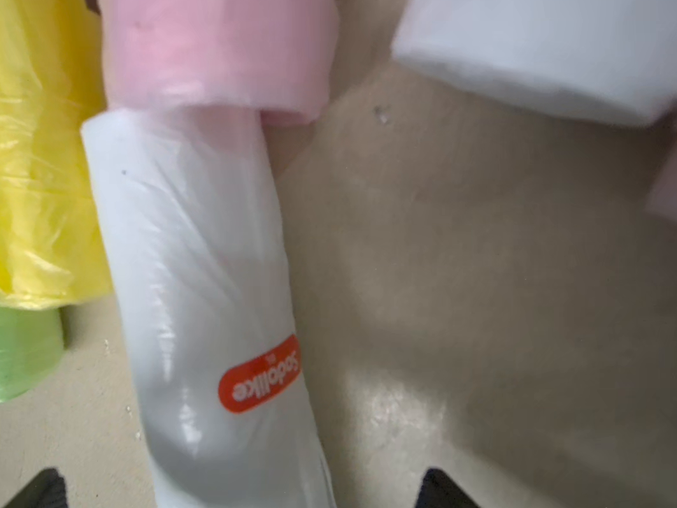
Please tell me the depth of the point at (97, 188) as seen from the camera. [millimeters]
91 mm

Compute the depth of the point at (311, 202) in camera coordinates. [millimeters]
121 mm

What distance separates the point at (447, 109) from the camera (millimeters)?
107 mm

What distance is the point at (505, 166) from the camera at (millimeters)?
106 mm

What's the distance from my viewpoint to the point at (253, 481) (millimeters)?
99 mm

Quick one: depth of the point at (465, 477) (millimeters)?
119 mm

